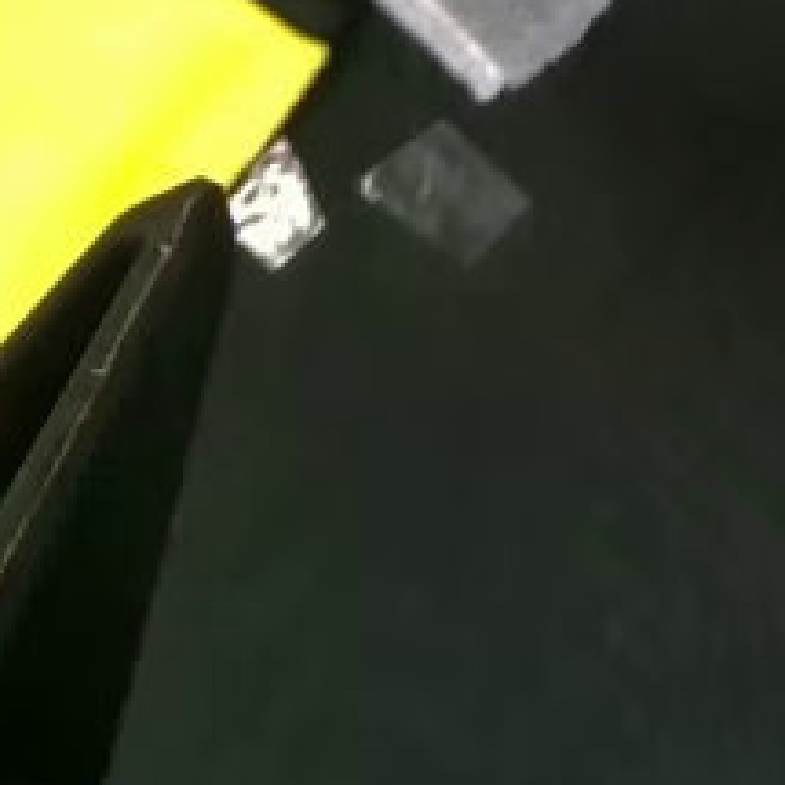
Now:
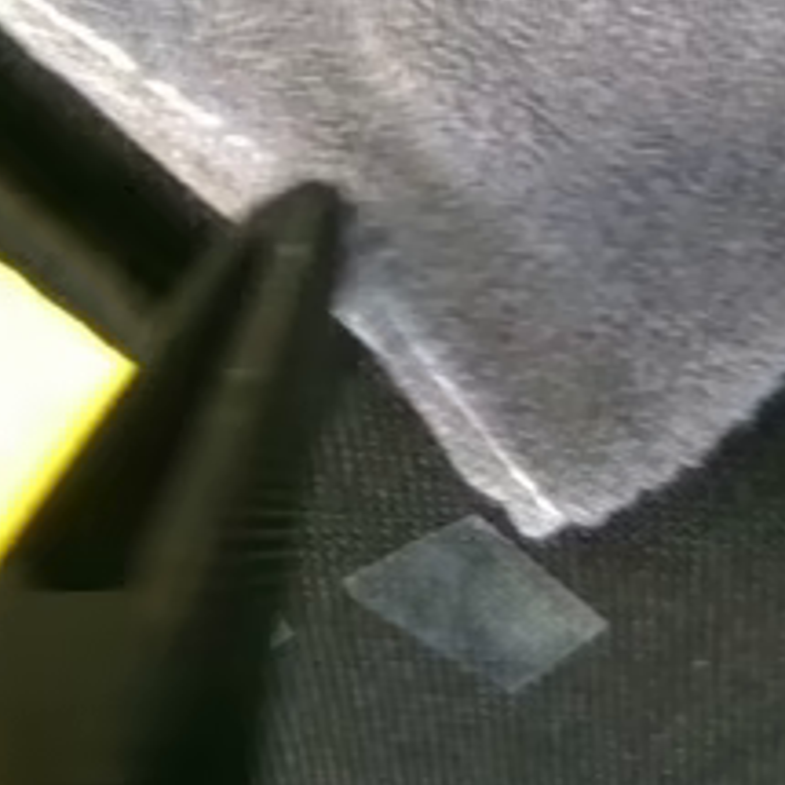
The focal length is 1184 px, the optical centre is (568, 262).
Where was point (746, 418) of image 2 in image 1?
[602, 23]
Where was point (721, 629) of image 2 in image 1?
[600, 181]
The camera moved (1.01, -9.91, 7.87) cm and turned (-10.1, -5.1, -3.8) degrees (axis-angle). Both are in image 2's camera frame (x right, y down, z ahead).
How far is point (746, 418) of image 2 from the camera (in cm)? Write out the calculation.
Match in image 1: (602, 23)
Lens distortion: small
With the camera's turn undone = (602, 23) rotated by (10.1, 5.1, 3.8) degrees = (737, -201)
Shift in y = -201 − 418 = -619 px
Pixels from centre = -201 − 262 = -463 px
Depth = (focal length × move down − pixels from centre × move ahead) / shift = (1184 × (-9.91) − (-463) × 7.87) / (-619) = (-11733.44 − (-3643.81)) / (-619) = -8089.63 / (-619) = 13.1 cm
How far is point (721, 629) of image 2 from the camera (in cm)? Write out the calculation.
Match in image 1: (600, 181)
Lens distortion: small
With the camera's turn undone = (600, 181) rotated by (10.1, 5.1, 3.8) degrees = (721, -29)
Shift in y = -29 − 629 = -658 px
Pixels from centre = -29 − 262 = -291 px
Depth = (focal length × move down − pixels from centre × move ahead) / shift = (1184 × (-9.91) − (-291) × 7.87) / (-658) = (-11733.44 − (-2290.17)) / (-658) = -9443.27 / (-658) = 14.4 cm
